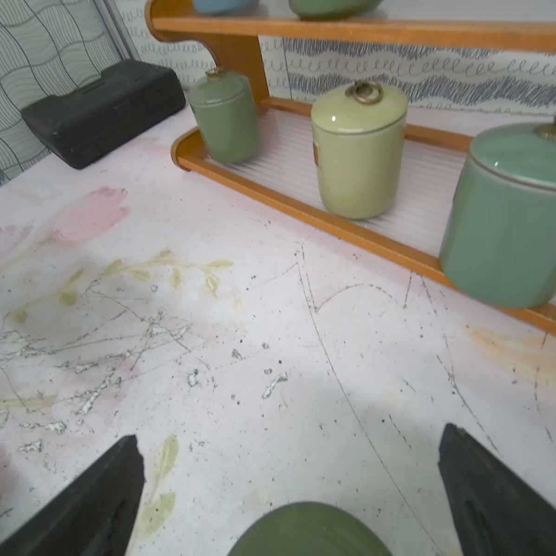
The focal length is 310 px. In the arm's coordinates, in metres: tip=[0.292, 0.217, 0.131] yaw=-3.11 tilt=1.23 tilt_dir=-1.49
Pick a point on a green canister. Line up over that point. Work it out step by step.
Green canister: pixel (311, 530)
Spot straight below the gripper: (321, 515)
Offset right in the picture ≈ 0.003 m
Offset up in the picture ≈ -0.014 m
Picture right, in the arm's axes = (cos(yaw), sin(yaw)) = (cos(-3.11), sin(-3.11)) = (-1.000, -0.032)
Picture up, in the arm's axes = (-sin(yaw), cos(yaw)) = (0.032, -1.000)
Move = offset right × picture right + offset up × picture up = 0.003 × (-1.000, -0.032) + (-0.014) × (0.032, -1.000) = (-0.003, 0.014) m
New position = tip + move = (0.292, 0.217) + (-0.003, 0.014) = (0.289, 0.231) m
Length of the move = √((-0.003)² + 0.014²) = 0.014 m
Already lined up (within 0.02 m)? 0.014 < 0.02, so yes
